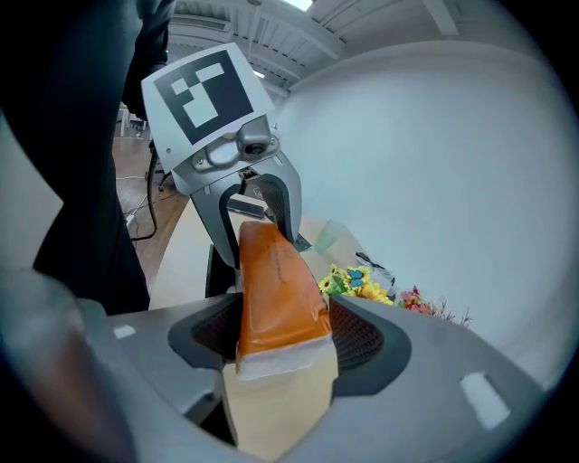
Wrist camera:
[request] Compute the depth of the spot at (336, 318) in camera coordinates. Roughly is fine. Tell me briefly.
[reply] The depth is 7 cm.
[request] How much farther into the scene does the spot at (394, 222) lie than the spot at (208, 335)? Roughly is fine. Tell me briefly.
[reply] I'd say 68 cm.
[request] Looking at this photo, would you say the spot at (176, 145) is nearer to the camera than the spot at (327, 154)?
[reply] yes
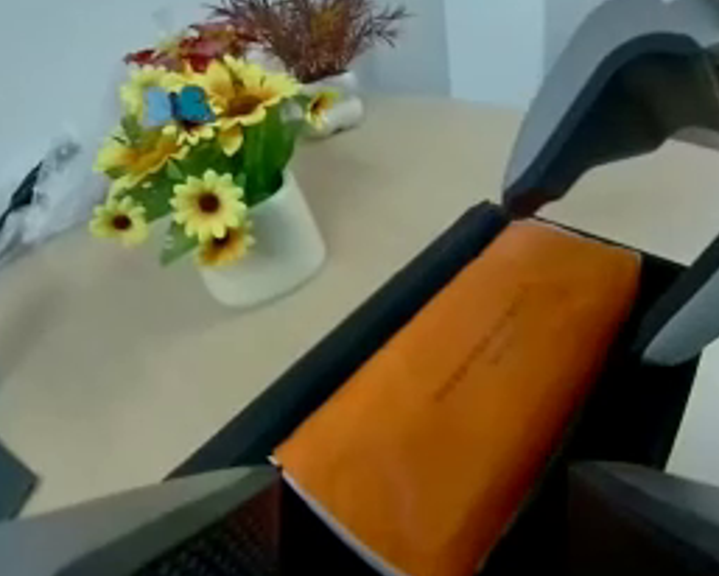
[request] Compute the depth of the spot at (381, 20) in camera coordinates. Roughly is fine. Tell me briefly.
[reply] The depth is 49 cm.
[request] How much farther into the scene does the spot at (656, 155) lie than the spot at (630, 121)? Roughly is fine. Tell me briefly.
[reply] I'd say 25 cm.
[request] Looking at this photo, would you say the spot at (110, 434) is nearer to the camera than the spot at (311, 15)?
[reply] yes
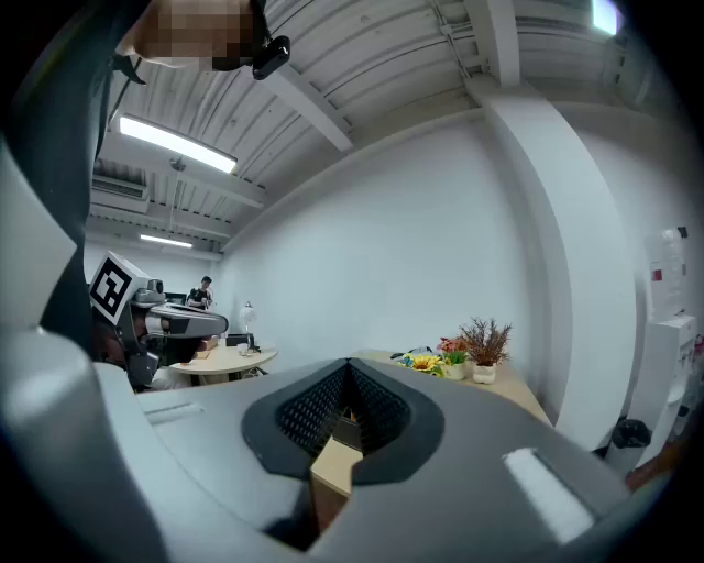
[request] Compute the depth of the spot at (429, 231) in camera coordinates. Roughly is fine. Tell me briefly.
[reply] The depth is 112 cm.
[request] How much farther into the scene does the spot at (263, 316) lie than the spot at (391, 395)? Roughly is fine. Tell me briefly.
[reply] I'd say 228 cm.
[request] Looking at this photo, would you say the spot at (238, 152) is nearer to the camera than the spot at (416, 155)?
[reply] no
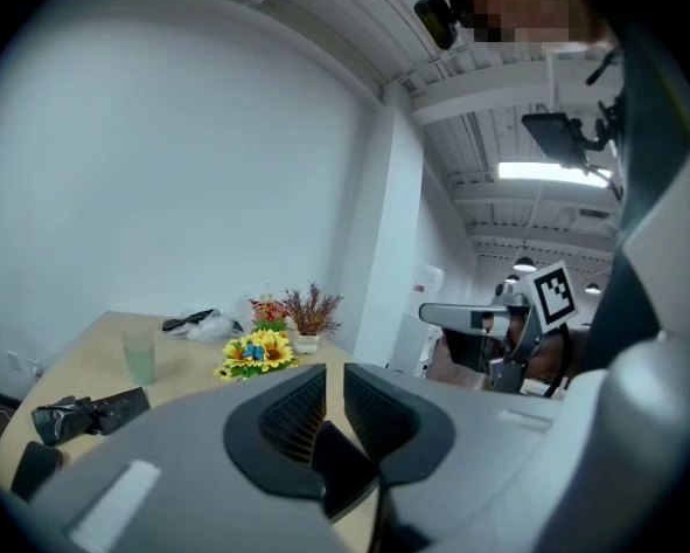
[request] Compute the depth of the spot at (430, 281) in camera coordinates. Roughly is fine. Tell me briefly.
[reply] The depth is 159 cm.
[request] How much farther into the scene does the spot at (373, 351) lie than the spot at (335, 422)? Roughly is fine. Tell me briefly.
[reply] I'd say 93 cm.
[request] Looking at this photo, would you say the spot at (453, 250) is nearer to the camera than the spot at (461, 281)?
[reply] yes
